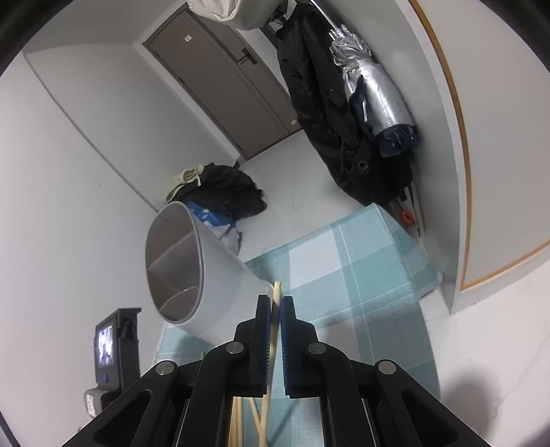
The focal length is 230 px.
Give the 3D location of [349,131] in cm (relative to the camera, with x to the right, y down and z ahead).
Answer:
(13.0, -16.4, 36.1)

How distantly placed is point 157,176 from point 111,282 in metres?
0.845

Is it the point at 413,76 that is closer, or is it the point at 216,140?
the point at 413,76

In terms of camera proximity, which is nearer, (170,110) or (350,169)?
(350,169)

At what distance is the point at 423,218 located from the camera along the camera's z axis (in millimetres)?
530

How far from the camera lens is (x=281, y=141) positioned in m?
2.400

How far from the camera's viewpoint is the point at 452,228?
0.301 m

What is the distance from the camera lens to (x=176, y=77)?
6.415ft

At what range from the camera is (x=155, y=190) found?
54.93 inches

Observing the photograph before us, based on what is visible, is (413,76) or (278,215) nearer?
(413,76)

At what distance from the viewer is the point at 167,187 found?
150.2 cm

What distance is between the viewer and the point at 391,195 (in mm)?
435

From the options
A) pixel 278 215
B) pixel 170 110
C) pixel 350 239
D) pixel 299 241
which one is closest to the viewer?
pixel 350 239

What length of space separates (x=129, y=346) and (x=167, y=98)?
240.9 cm

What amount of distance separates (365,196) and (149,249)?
399mm

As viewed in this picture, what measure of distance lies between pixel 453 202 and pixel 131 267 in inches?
52.16

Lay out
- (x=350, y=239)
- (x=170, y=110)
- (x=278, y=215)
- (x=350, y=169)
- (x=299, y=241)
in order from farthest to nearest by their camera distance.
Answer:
(x=170, y=110), (x=278, y=215), (x=350, y=169), (x=299, y=241), (x=350, y=239)

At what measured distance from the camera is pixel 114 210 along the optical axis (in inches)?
41.50

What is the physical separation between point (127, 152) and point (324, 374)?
65.99 inches

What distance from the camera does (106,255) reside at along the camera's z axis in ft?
3.028

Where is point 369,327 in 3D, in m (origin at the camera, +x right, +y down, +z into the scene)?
(0.092, 0.098, 0.188)

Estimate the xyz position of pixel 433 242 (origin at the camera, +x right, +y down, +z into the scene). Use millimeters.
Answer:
(415, 39, 487)

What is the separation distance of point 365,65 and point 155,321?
132.2 centimetres
